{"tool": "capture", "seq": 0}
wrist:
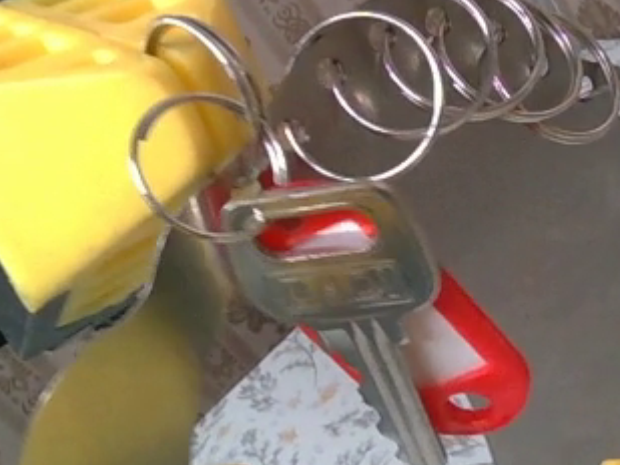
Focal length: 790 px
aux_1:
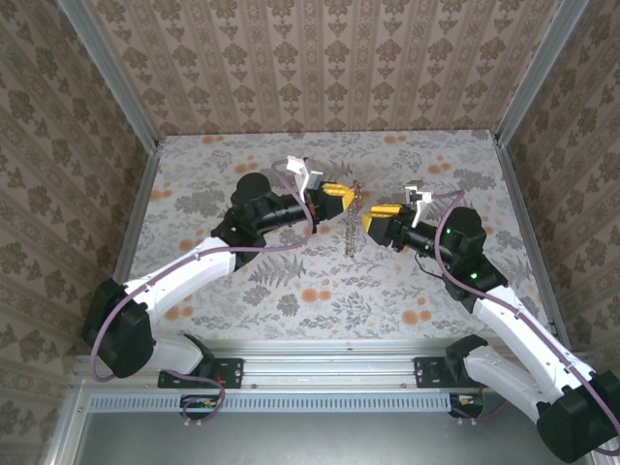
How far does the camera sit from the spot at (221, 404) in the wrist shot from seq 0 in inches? 30.1
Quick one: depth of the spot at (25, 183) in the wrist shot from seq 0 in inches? 4.3
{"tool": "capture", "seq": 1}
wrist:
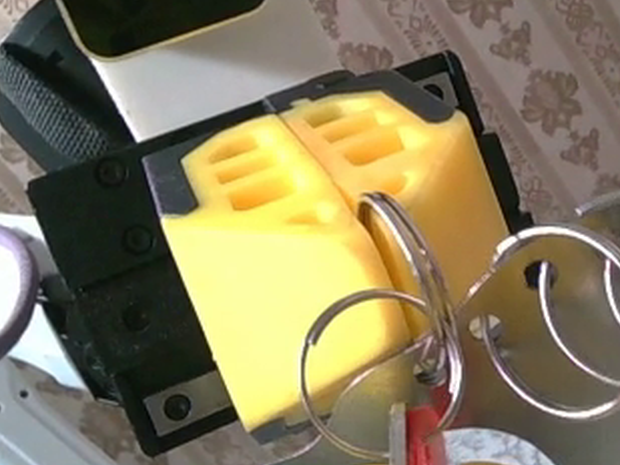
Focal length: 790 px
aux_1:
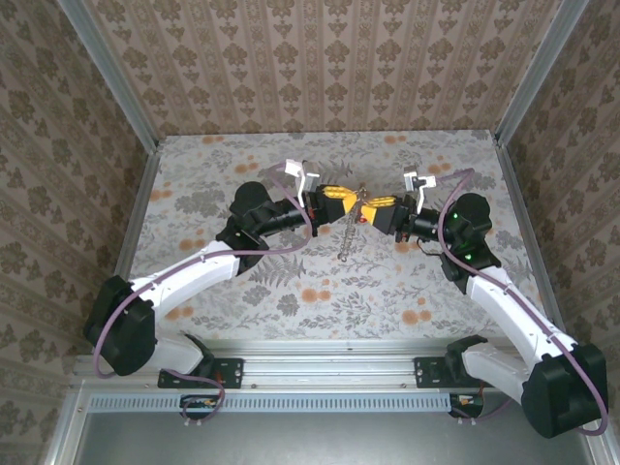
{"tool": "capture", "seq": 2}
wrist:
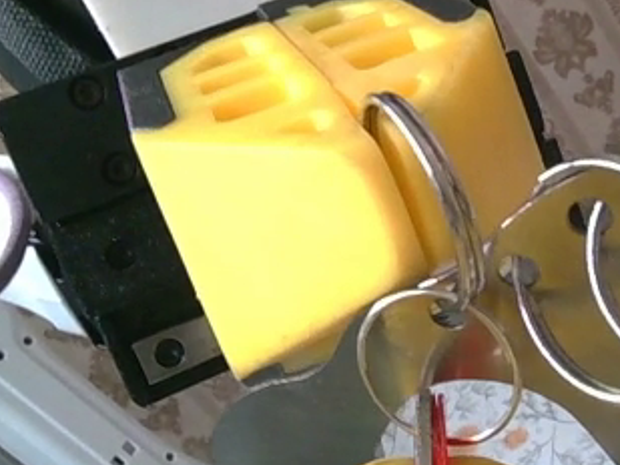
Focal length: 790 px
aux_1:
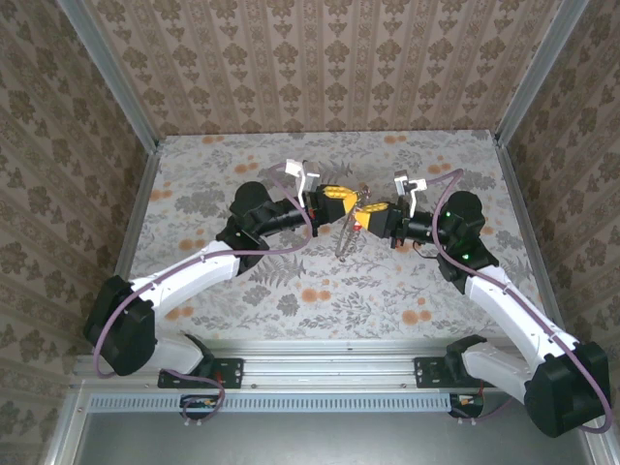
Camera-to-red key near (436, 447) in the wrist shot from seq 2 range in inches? 3.4
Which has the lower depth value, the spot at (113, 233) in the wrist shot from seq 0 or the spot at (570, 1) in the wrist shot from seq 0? spot at (113, 233) in the wrist shot from seq 0
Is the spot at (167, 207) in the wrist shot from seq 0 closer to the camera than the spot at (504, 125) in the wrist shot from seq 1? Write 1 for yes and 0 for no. 1
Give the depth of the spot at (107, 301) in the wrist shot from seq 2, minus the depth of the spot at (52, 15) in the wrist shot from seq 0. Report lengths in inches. 1.2
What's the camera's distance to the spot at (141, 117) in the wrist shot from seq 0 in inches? 4.0
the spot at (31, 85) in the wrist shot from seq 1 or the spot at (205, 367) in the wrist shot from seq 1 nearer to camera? spot at (205, 367) in the wrist shot from seq 1
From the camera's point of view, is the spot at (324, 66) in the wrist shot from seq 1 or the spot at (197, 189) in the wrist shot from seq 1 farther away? spot at (324, 66) in the wrist shot from seq 1
